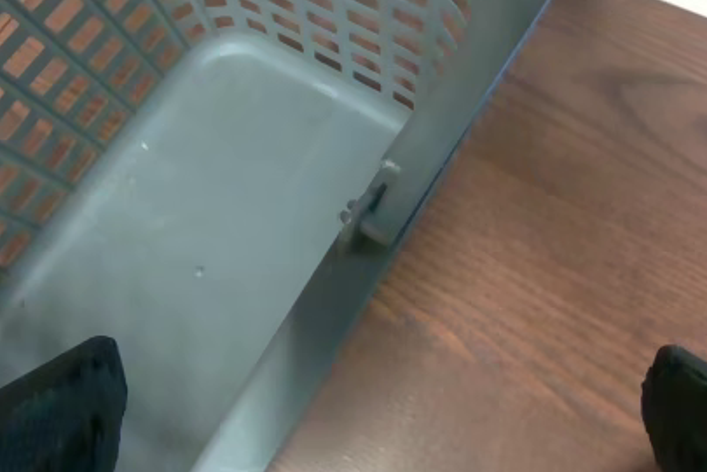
left or right for the grey basket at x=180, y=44
Reply in plain English.
It's left for the grey basket.

600 mm forward along the gripper axis — would that still leave it short of the grey basket? Return a boolean.
False

